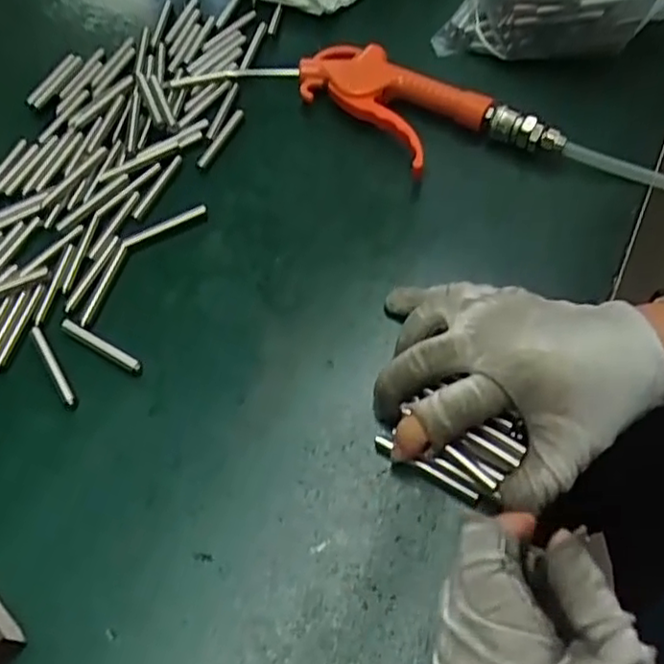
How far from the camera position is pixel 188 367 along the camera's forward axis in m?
0.37

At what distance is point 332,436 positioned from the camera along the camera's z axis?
349 mm

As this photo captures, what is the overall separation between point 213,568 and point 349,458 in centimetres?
8.6

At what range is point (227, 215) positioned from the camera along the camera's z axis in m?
0.44

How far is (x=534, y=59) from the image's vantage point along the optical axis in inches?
19.70

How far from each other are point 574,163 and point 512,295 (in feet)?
0.46

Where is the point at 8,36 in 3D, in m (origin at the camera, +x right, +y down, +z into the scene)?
(-0.290, -0.264, 0.591)

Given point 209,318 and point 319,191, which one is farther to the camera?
point 319,191

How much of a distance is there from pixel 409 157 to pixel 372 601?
278 millimetres

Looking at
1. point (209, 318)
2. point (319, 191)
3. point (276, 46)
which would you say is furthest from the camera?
point (276, 46)

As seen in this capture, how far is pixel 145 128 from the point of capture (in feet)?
1.54

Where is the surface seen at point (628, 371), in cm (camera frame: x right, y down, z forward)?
(13.7, 1.8, 30.6)

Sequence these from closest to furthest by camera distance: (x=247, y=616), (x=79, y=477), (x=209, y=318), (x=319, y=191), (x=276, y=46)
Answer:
(x=247, y=616), (x=79, y=477), (x=209, y=318), (x=319, y=191), (x=276, y=46)

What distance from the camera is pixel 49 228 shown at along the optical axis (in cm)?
42.9

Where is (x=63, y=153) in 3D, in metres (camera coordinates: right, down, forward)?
(-0.188, -0.126, 0.463)

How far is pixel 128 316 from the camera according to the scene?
0.39 metres

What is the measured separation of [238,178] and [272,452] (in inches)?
8.22

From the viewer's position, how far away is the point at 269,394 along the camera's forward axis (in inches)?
14.22

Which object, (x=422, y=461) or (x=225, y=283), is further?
(x=225, y=283)

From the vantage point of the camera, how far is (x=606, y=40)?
0.49 metres

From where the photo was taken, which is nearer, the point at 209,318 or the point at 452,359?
the point at 452,359

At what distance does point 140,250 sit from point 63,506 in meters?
0.17

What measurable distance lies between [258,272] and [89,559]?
0.613 ft
